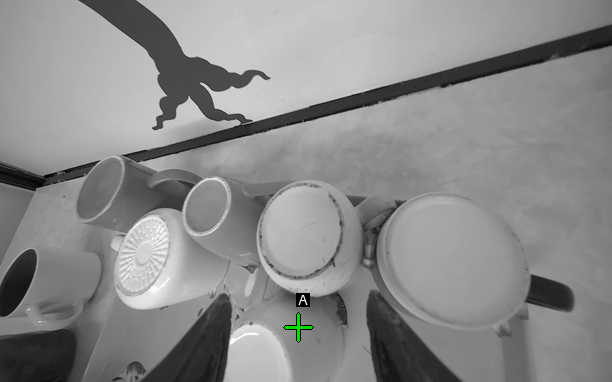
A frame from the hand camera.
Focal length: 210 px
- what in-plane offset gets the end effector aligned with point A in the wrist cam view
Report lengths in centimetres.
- 0.1 cm to the left and 6.6 cm down.
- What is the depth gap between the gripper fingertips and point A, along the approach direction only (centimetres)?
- 3.2 cm.
